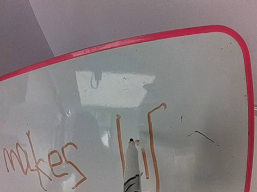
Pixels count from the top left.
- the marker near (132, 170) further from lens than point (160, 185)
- No.
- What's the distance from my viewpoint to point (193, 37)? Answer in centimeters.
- 12.9 cm.
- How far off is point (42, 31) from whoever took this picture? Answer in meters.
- 0.678 m.
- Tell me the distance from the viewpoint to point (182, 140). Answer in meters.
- 0.145 m.
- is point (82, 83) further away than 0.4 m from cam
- No.
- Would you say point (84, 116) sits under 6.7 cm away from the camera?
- No.
